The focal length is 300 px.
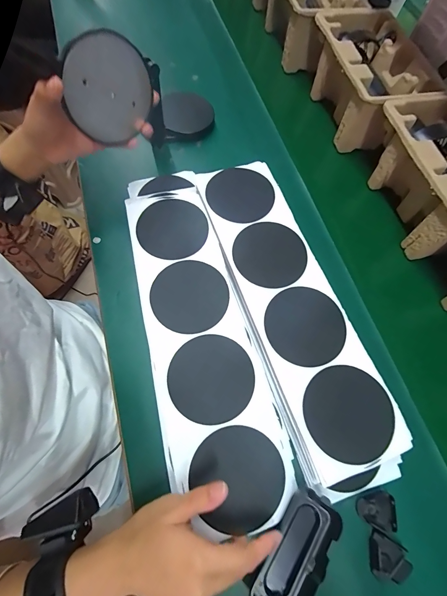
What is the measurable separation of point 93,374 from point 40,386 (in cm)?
10.2

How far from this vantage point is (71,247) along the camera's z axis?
1.04 meters

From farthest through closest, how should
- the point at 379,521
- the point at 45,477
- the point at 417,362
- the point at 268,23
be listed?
the point at 268,23, the point at 417,362, the point at 45,477, the point at 379,521

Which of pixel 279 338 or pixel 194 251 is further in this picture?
pixel 194 251

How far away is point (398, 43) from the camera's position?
1.635 ft

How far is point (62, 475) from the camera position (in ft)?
1.19

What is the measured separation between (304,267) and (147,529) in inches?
12.41

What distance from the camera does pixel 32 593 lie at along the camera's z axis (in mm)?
250

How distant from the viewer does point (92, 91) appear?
0.29 metres

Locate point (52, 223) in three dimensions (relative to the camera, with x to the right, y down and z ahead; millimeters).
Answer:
(-562, -245, 958)

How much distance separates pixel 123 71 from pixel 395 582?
0.58 meters

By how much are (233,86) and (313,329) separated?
19.50 inches

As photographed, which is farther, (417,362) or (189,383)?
(417,362)

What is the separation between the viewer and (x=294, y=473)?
323mm

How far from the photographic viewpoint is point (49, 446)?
1.100 ft

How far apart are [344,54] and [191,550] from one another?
26.24 inches

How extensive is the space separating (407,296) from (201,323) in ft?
1.11

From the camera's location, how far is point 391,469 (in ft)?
1.10

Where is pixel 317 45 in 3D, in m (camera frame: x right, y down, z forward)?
(0.176, -0.475, 0.551)

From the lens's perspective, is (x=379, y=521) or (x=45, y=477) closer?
(x=379, y=521)

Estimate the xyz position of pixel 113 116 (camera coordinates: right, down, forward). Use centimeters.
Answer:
(-12.0, -19.7, 31.6)

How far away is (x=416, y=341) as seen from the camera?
46.5 centimetres

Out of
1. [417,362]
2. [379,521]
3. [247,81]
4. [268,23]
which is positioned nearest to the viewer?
[379,521]
